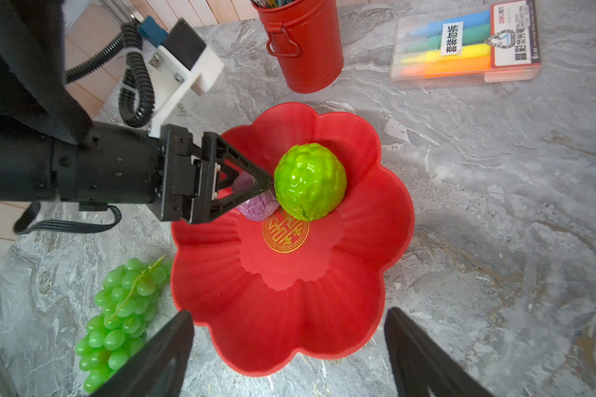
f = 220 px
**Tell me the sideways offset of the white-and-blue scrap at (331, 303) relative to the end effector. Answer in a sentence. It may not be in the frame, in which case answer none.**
none

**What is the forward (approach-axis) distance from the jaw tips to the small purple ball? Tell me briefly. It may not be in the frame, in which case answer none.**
0.150 m in the pointing direction.

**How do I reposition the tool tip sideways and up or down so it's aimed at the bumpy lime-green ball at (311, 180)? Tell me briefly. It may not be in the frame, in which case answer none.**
0.025 m right and 0.008 m up, then it's aligned.

